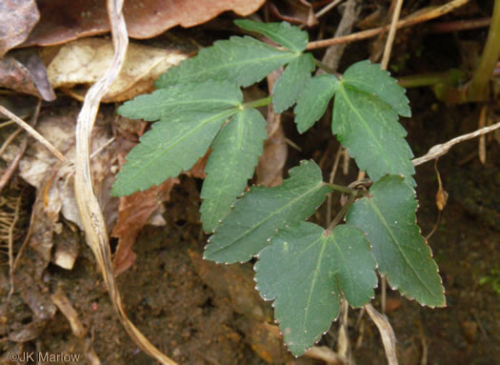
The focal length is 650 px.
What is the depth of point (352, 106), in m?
0.207
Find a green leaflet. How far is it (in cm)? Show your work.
Pixel: (229, 64)
Edge pixels: (156, 81), (297, 54)
Span in the image = sqrt((297 - 156)**2 + (81 - 54)**2) = 144 px
Real span ~ 4.8 cm
Distance = focal length * real span / span in the image = 650 * 4.8 / 144 = 21.7 cm
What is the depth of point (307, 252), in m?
0.196
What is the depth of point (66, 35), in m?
0.225
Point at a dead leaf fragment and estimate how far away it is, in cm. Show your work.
Pixel: (100, 59)
Edge pixels: (47, 69), (187, 56)
Span in the image = sqrt((187 - 47)**2 + (69 - 56)**2) = 141 px
Real span ~ 5.0 cm
Distance = focal length * real span / span in the image = 650 * 5.0 / 141 = 23.0 cm
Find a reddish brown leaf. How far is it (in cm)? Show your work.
Pixel: (136, 220)
Edge pixels: (114, 272), (170, 178)
Span in the image = sqrt((170 - 114)**2 + (272 - 178)**2) = 109 px
Real span ~ 3.9 cm
Distance = focal length * real span / span in the image = 650 * 3.9 / 109 = 23.3 cm
